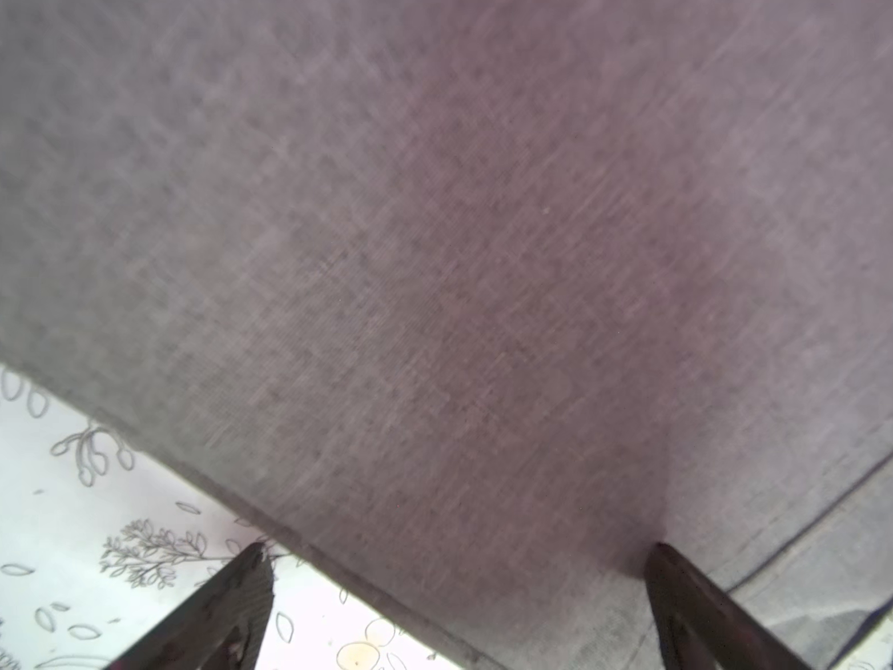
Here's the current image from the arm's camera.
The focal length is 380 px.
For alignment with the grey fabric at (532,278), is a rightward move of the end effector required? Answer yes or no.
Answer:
Yes
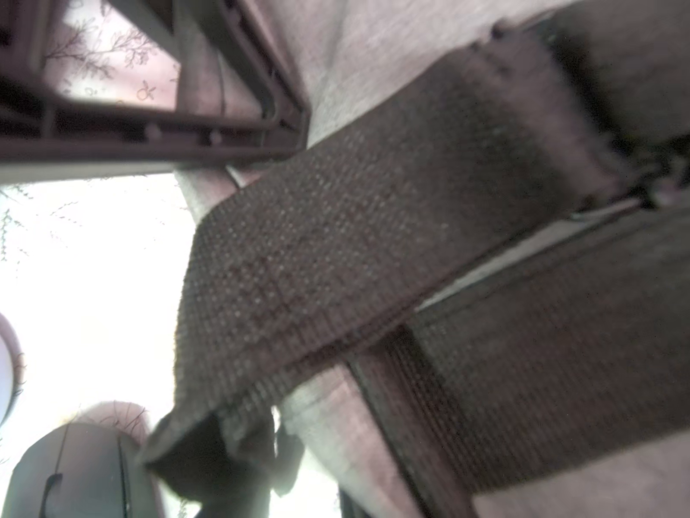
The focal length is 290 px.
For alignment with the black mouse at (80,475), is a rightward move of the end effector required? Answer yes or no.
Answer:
No
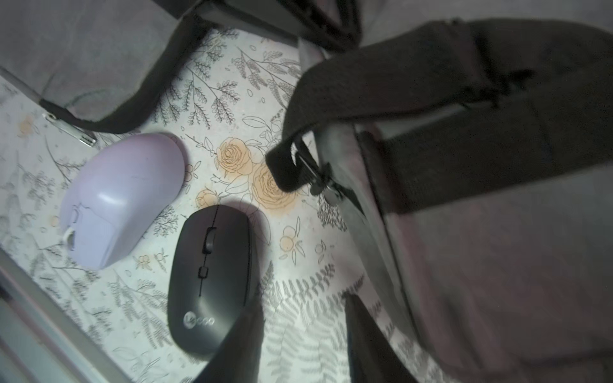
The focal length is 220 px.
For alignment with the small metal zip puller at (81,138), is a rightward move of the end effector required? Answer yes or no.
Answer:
No
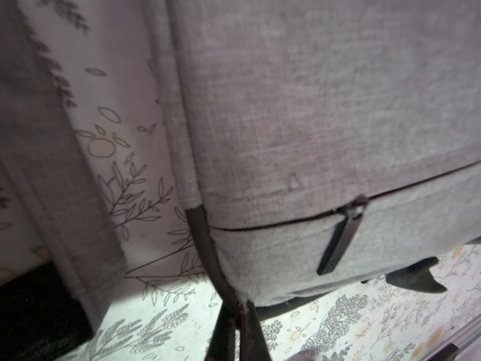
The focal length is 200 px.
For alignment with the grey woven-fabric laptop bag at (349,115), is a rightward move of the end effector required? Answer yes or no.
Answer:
Yes
